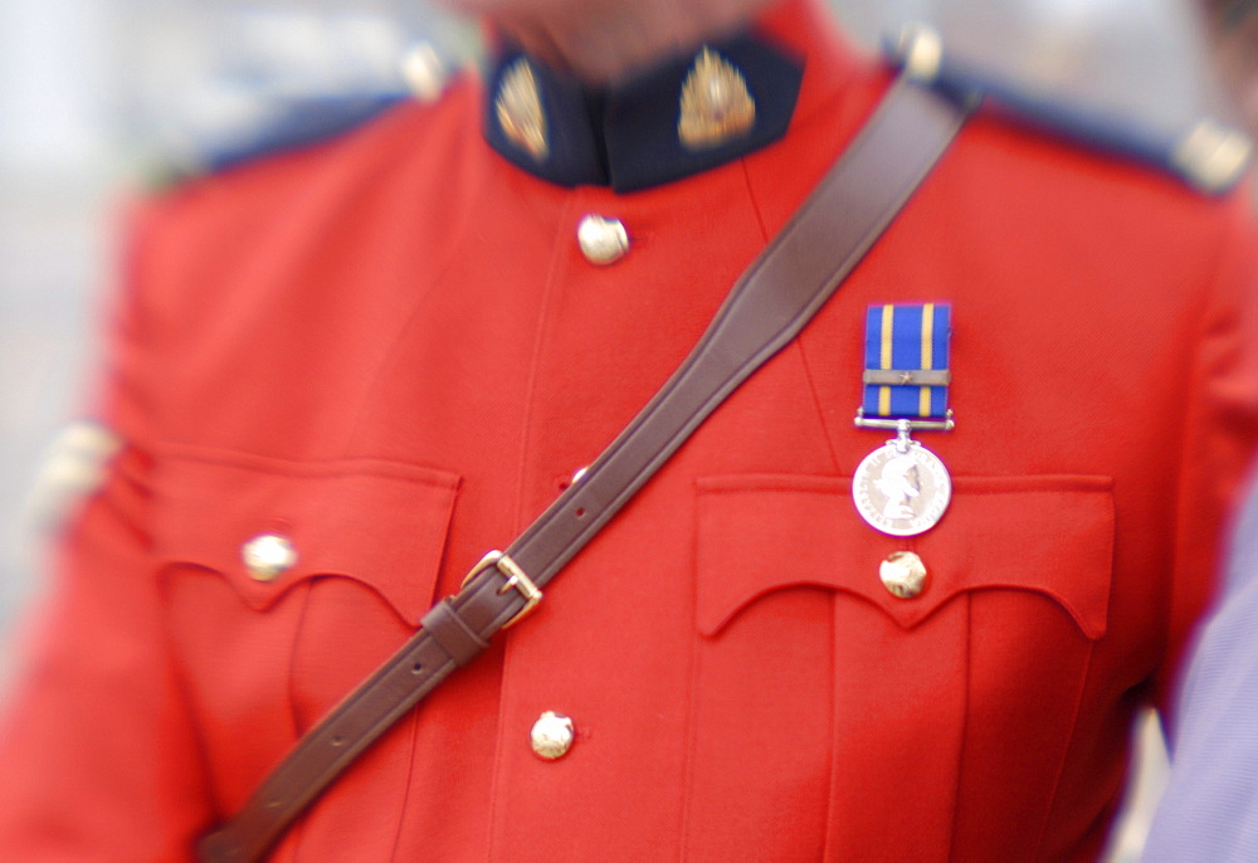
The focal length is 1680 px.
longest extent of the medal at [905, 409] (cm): 9
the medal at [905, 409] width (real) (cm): 4
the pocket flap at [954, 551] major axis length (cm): 15
